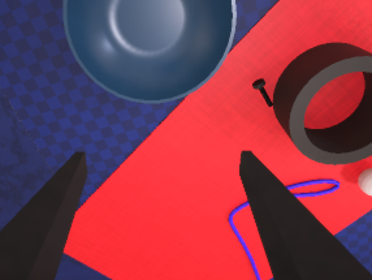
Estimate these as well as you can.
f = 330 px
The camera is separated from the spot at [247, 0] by 11.4 inches.
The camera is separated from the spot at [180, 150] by 14.0 inches.
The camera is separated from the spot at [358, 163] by 14.8 inches.
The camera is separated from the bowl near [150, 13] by 11.2 inches.
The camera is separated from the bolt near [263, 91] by 12.6 inches.
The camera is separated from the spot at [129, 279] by 17.5 inches.
